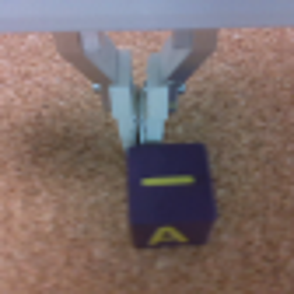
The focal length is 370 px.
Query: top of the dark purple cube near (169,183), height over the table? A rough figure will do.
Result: 4 centimetres
